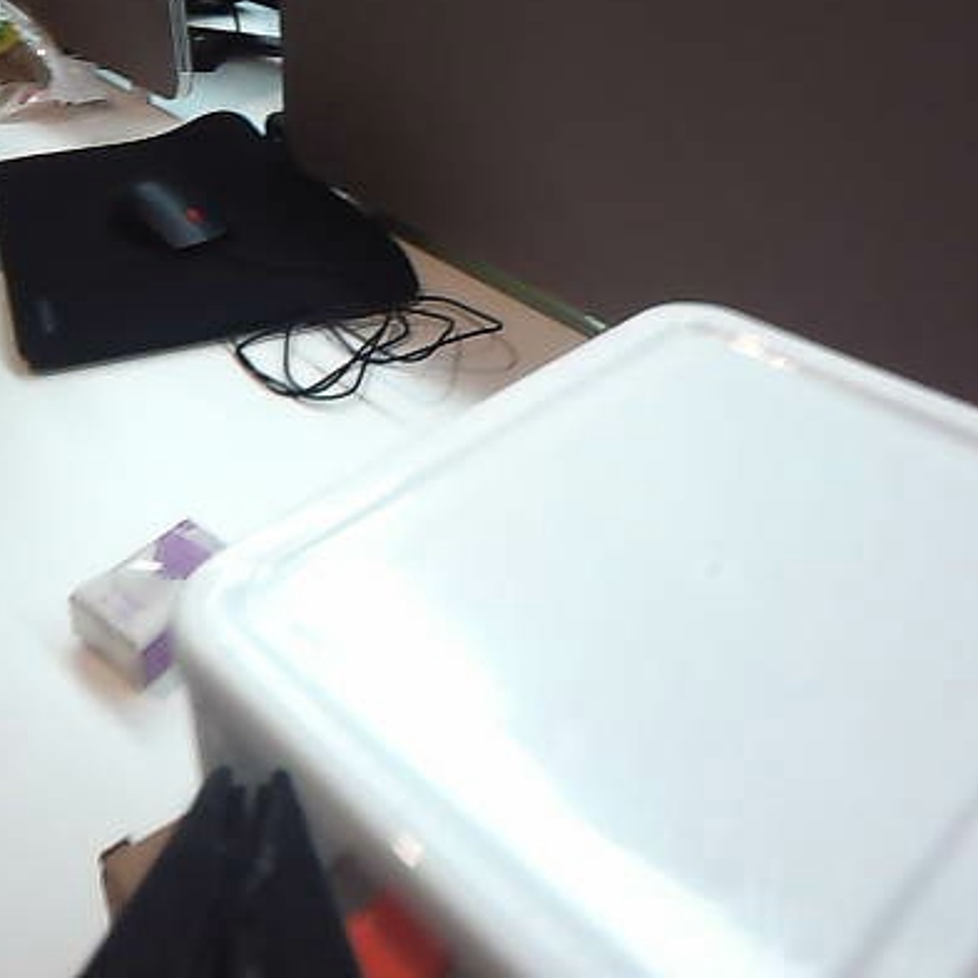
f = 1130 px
**How far left or right of the fingertips is the red handle in mm?**
12 mm to the right

**How far in the gripper's pointing direction does the red handle lie beyond the fingertips in mm?**
About 43 mm

**in gripper-cam coordinates, is the red handle an up move or a down move?**
Down

